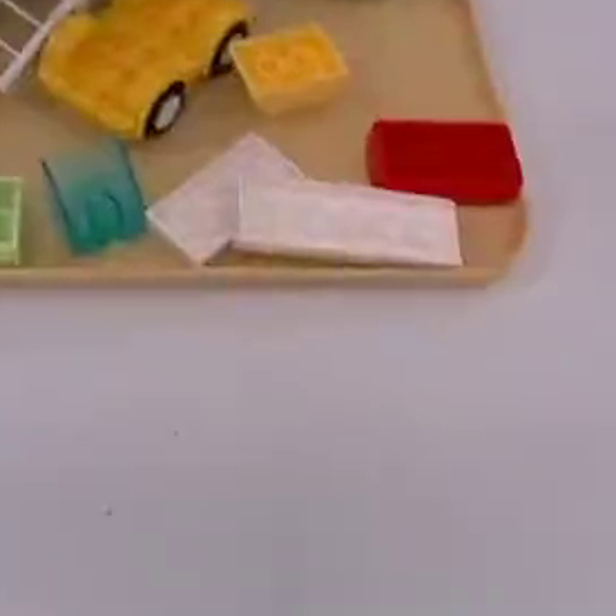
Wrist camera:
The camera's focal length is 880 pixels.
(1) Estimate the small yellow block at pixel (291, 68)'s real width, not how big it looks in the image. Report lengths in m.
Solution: approximately 0.048 m
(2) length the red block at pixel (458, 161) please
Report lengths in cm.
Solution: approximately 6.8 cm
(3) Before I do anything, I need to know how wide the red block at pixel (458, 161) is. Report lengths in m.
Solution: approximately 0.035 m
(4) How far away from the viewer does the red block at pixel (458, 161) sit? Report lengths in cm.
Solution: approximately 38.8 cm
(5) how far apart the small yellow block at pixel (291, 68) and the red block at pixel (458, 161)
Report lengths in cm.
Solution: approximately 8.8 cm
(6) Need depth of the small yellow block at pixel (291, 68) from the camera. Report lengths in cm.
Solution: approximately 40.3 cm
